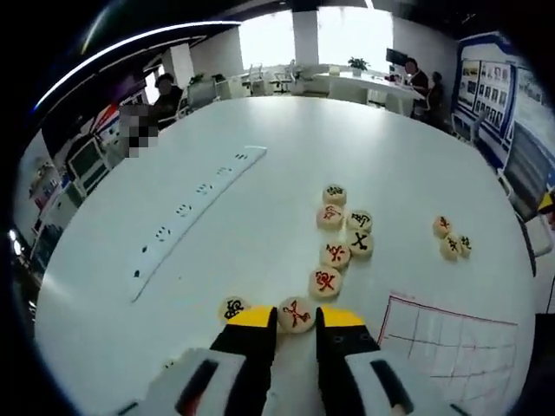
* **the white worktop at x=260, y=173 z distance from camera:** 24.5 centimetres
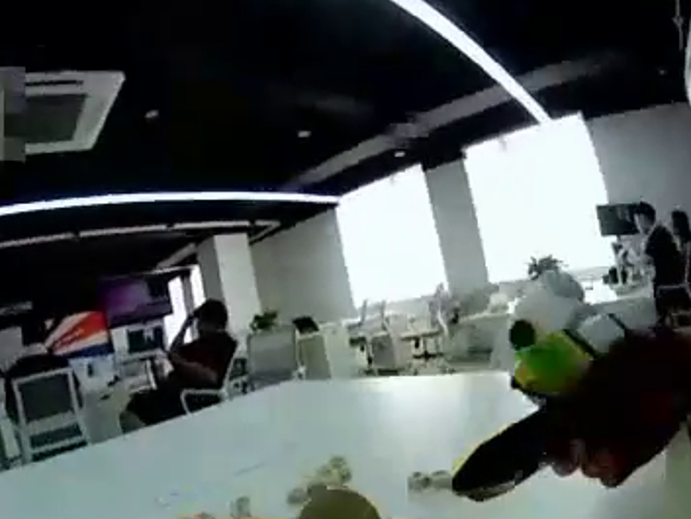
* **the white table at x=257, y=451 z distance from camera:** 65.2 centimetres
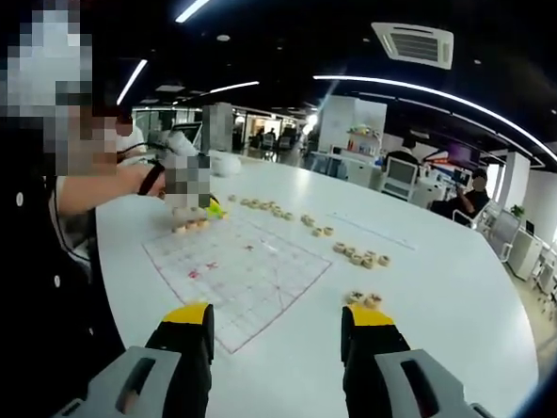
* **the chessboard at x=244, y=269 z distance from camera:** 30.8 centimetres
